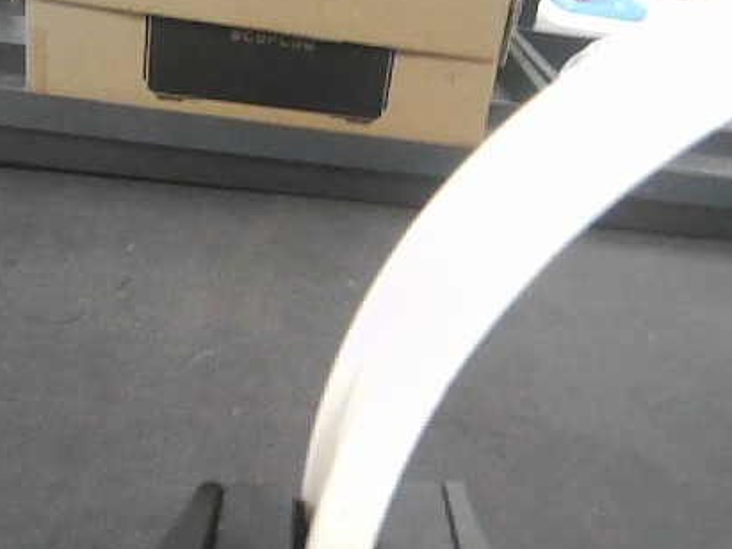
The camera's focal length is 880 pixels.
Operator: How far would I have to move to get from the surface at (170, 266) to the white curved strip at pixel (513, 205) in a straight line? Measure in m.
Robot: About 0.698 metres
Operator: The surface at (98, 355) vs the surface at (203, 70): is the first one nearer the camera?
Robot: Yes
Operator: Distance of the surface at (98, 355) relative to the surface at (203, 70)? Measure in m.
Robot: About 0.357 metres
Operator: Distance from camera to the surface at (503, 132): does it exceed 0.047 metres?
Robot: Yes
Operator: Estimate the camera's range to the white curved strip at pixel (513, 205). Measure in m.
Robot: About 0.088 metres
Operator: In terms of distance to the camera, which is greater: the surface at (731, 150) or the surface at (371, 457)?
Robot: The surface at (731, 150)
